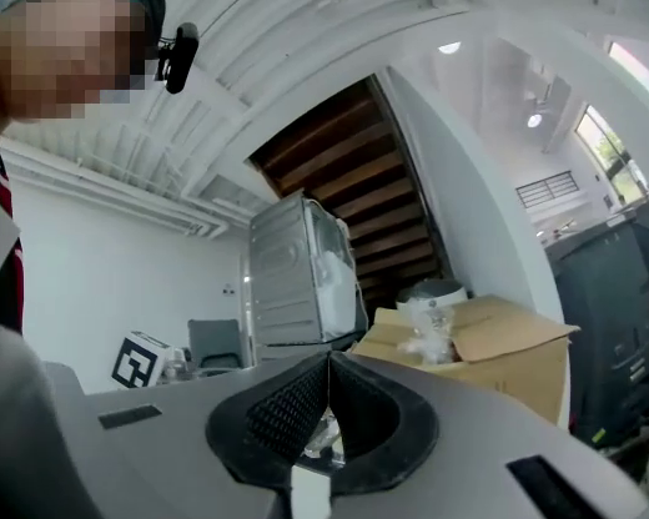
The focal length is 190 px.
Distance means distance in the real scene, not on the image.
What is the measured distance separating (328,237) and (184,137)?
1.685 m

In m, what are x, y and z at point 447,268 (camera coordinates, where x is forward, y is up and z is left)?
(2.012, -0.118, -1.482)

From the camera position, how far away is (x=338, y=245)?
1246 millimetres

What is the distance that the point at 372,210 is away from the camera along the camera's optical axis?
1857mm

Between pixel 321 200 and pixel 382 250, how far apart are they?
903 mm

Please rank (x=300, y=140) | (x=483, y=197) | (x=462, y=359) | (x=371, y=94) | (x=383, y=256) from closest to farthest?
1. (x=462, y=359)
2. (x=483, y=197)
3. (x=371, y=94)
4. (x=300, y=140)
5. (x=383, y=256)

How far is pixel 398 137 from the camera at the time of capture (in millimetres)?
1344

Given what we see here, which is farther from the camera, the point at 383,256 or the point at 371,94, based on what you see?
the point at 383,256

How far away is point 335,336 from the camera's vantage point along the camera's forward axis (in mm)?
889

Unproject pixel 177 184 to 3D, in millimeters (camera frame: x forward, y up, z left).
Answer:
(1830, 875, 1733)

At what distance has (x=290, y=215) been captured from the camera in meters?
1.079

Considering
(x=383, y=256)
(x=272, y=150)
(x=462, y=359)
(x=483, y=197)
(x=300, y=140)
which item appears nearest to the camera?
(x=462, y=359)

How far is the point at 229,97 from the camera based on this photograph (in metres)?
1.089

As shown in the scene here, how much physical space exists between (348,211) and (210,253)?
1.994 metres

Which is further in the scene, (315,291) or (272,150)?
(272,150)

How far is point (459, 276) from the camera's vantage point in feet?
5.471

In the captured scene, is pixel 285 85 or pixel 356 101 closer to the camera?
pixel 285 85

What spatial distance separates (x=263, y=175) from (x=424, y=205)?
63.73 inches

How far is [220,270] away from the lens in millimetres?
2521

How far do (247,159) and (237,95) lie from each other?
568 millimetres

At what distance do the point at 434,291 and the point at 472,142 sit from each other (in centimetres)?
92.5

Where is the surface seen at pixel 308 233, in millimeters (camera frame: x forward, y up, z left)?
(1004, 137, 85)

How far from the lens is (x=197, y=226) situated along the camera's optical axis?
7.297 ft
